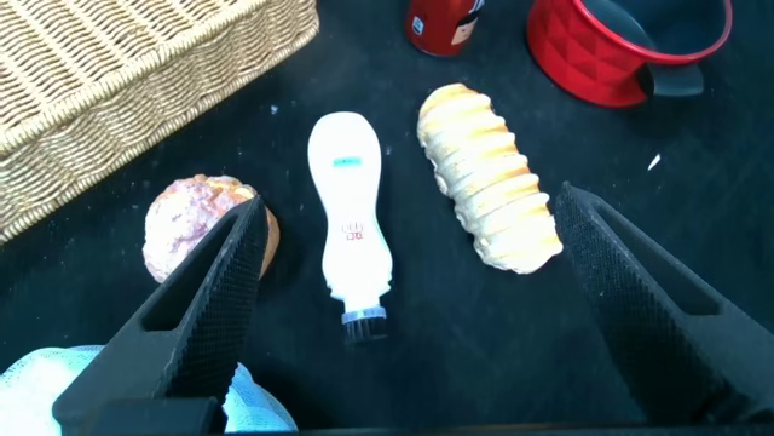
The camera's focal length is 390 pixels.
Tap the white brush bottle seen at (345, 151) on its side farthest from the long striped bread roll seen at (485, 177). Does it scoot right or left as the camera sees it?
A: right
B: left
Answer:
A
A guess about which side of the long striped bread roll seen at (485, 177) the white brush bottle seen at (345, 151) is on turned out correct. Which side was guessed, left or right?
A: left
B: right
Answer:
A
